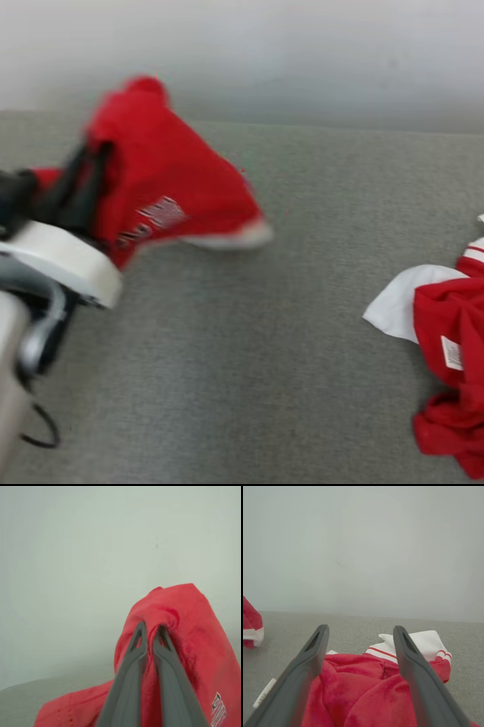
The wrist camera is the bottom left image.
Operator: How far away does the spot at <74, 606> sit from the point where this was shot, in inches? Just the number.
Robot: 22.8
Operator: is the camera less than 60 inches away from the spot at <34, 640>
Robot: yes
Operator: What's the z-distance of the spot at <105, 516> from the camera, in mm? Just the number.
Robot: 483
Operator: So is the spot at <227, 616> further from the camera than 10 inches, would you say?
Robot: yes
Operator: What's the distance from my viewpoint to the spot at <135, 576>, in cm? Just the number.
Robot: 54.0
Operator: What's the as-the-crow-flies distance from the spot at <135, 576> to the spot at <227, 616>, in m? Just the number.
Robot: 0.401
